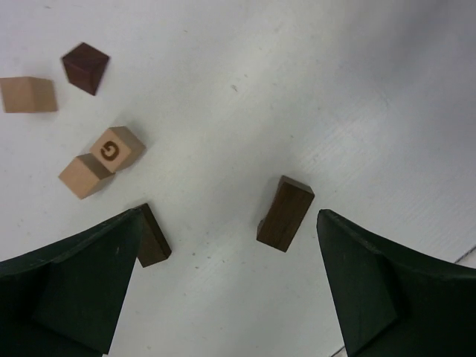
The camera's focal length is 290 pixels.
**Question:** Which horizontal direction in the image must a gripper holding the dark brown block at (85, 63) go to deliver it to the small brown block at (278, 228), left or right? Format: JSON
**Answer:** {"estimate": "right"}

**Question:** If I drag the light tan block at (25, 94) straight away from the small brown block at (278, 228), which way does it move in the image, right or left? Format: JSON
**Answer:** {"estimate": "left"}

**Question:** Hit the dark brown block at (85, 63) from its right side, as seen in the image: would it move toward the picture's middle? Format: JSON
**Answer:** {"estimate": "no"}

